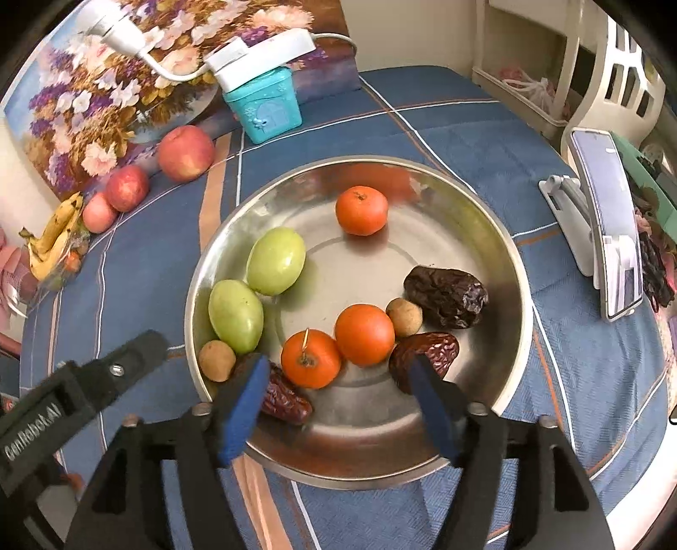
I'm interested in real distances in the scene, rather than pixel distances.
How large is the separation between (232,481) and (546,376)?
9.58 inches

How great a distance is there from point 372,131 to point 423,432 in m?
0.292

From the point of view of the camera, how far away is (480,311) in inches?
5.50

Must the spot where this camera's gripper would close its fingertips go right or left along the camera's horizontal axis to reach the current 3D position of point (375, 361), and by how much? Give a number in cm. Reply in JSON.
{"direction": "right", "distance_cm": 2.0}

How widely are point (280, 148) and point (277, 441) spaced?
289 mm

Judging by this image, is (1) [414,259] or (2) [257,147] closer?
(1) [414,259]

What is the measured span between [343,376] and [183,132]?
0.325 m

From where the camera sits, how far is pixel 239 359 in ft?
0.514

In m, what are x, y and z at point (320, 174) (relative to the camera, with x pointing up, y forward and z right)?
(0.097, 0.201, -0.014)

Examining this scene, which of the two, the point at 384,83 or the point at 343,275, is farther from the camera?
the point at 384,83

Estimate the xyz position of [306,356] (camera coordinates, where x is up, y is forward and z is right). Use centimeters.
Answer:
(-3.7, 14.2, -1.8)

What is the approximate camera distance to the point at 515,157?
0.690 ft

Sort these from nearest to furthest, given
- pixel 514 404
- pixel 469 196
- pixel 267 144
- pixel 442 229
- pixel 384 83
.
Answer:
pixel 514 404 < pixel 469 196 < pixel 442 229 < pixel 267 144 < pixel 384 83

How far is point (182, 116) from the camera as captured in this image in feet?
0.881

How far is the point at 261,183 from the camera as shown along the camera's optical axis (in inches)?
9.38

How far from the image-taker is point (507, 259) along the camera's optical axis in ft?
0.467

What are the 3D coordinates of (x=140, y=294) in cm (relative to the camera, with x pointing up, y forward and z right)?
(-0.4, 22.5, -21.6)

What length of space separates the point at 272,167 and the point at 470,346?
0.814 feet

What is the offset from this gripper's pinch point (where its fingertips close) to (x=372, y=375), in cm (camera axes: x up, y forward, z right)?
(-1.8, 3.2, 2.2)

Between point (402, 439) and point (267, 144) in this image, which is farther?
point (267, 144)

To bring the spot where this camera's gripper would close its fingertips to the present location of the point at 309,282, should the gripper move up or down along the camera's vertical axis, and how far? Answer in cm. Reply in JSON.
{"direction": "up", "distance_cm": 4.3}

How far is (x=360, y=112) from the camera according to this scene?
27.5 centimetres

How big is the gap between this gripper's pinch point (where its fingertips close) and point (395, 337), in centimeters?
4.4

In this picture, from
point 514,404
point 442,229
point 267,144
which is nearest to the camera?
point 514,404

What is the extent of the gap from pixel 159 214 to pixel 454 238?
333 millimetres

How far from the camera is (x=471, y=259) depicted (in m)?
0.169

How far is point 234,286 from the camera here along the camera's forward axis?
0.167 metres
